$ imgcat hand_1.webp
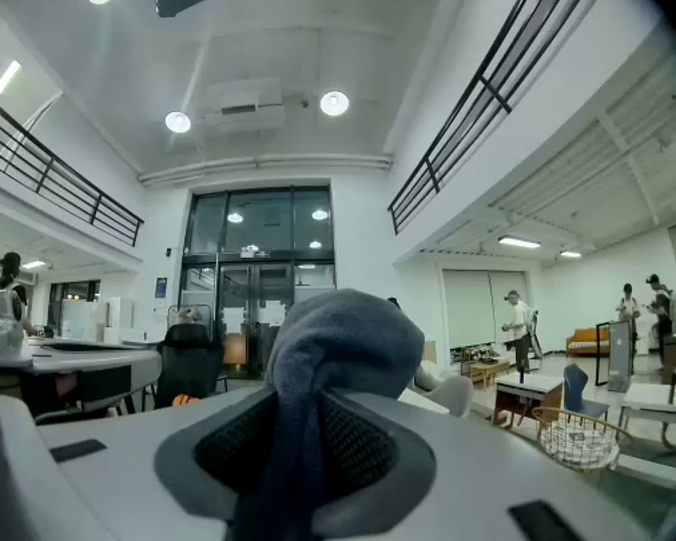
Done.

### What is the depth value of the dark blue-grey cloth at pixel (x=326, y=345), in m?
Around 0.10 metres

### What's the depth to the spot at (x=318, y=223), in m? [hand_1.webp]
Around 4.66 metres

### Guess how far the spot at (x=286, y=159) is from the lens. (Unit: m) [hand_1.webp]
Around 4.23 metres

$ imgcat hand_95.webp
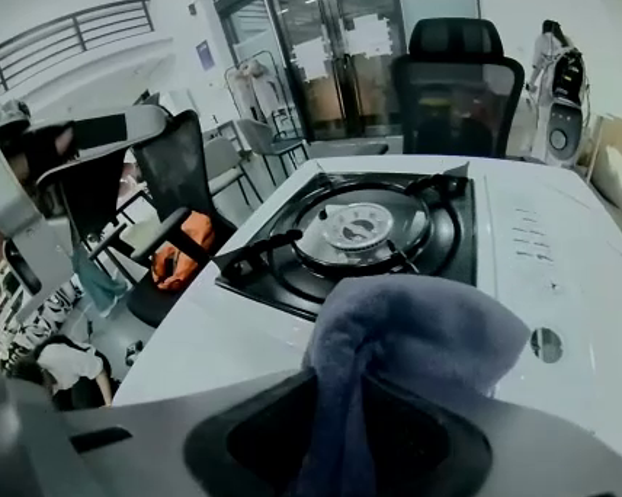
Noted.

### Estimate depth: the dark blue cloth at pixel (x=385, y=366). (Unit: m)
Around 0.09 metres

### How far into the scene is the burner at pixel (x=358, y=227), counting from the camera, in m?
Around 0.22 metres

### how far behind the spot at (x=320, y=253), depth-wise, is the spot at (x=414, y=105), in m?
Around 0.56 metres

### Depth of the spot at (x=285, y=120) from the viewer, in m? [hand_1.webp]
Around 3.87 metres

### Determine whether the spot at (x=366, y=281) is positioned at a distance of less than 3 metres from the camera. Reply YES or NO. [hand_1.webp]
NO

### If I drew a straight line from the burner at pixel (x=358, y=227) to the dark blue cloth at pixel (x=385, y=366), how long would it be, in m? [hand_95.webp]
Around 0.15 metres

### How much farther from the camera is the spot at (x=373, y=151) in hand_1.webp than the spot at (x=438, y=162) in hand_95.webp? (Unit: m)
4.25 metres

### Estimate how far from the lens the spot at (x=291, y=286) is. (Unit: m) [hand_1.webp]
Around 4.13 metres

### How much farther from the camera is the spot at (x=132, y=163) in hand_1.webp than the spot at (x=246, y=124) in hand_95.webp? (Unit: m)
1.24 metres

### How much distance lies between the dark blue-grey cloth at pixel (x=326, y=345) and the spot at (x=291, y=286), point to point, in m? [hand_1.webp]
Around 4.16 metres

